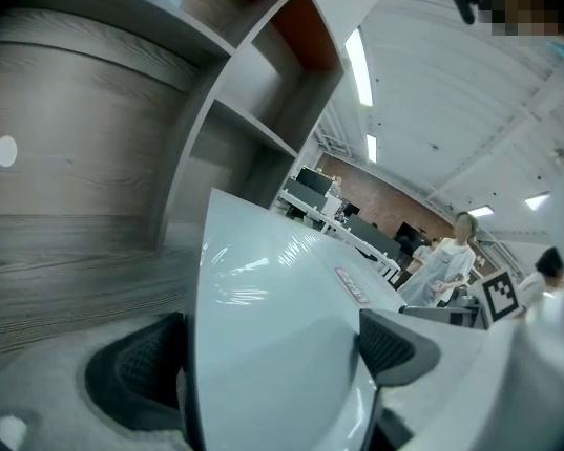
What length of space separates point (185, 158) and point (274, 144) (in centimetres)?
20.9

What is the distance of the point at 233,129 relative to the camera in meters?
0.352

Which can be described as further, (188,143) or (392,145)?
(392,145)

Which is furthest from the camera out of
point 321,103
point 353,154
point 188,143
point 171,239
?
point 353,154

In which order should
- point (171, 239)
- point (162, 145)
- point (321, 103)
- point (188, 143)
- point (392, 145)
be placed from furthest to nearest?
point (392, 145)
point (321, 103)
point (171, 239)
point (162, 145)
point (188, 143)

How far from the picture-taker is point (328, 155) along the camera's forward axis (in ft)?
16.537

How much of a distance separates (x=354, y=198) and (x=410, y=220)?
178.7cm

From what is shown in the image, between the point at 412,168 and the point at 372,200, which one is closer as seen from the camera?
the point at 412,168

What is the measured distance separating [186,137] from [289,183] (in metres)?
2.584

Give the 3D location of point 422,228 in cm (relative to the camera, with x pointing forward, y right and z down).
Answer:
(373.8, 405.5, 0.0)

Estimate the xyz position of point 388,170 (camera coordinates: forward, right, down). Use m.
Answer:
(4.059, 3.068, -1.641)

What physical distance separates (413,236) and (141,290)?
16.751 ft

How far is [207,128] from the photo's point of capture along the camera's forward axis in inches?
12.01

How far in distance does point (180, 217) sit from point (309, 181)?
7.932ft

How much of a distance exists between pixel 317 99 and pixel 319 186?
7.232ft

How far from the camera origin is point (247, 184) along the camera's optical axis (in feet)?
1.533

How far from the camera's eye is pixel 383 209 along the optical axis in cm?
429.9

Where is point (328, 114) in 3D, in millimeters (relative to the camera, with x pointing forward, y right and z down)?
(3142, 1039, -2494)

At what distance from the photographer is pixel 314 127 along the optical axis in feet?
1.204

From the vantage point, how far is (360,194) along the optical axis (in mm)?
4590

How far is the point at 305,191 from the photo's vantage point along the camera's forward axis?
254.6cm

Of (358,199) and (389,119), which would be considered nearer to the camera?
(389,119)

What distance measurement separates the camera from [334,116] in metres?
3.092
